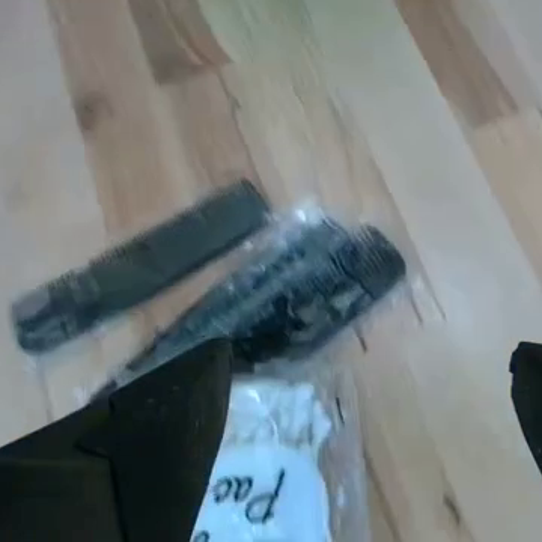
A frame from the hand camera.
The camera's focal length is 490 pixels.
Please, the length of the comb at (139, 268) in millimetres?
127 mm
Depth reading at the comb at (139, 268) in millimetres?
224 mm
